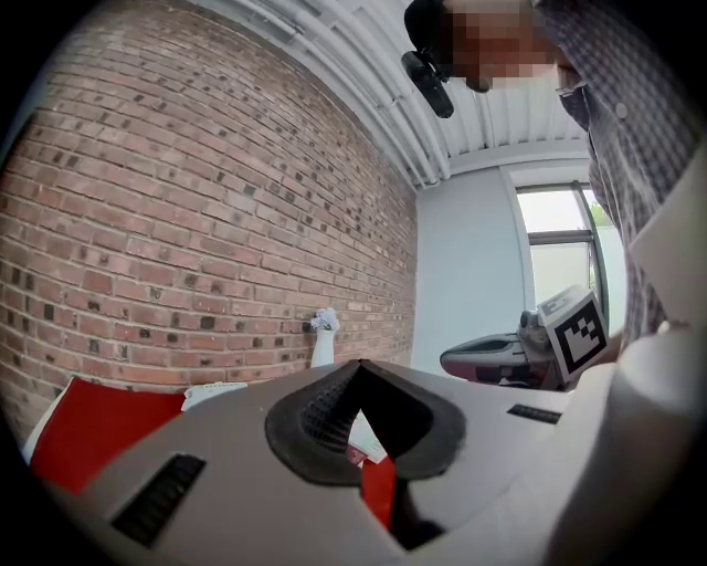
| nearest pick (pixel x=375, y=234, pixel x=275, y=362) | Pixel x=275, y=362. |
| nearest pick (pixel x=327, y=129, pixel x=365, y=181) | Pixel x=327, y=129. |
| nearest pick (pixel x=466, y=339, pixel x=415, y=219) | Pixel x=466, y=339. |
